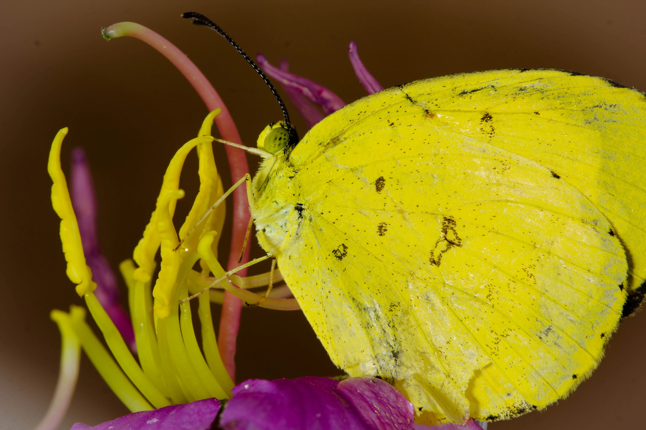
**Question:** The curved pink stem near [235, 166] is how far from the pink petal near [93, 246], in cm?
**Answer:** 1.0 cm

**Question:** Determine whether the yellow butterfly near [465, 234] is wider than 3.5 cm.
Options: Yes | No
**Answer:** No

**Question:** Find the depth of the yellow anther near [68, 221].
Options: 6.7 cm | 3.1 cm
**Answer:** 3.1 cm

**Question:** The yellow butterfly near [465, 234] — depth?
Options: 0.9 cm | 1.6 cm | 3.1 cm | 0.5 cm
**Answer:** 3.1 cm

